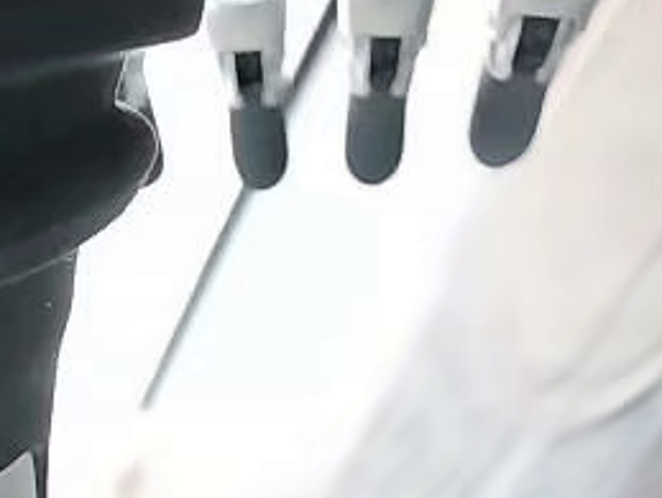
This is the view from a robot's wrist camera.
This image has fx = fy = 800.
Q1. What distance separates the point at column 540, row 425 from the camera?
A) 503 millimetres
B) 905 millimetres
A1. B

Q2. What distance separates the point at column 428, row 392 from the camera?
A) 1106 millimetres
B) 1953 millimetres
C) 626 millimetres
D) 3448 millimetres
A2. A

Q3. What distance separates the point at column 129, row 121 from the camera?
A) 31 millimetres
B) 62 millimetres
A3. B

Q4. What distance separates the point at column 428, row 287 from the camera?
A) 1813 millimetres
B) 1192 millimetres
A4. B

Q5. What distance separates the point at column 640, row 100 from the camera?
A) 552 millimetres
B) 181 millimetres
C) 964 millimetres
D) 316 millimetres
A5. C

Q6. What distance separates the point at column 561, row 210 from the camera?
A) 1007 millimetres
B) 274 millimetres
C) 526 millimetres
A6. A

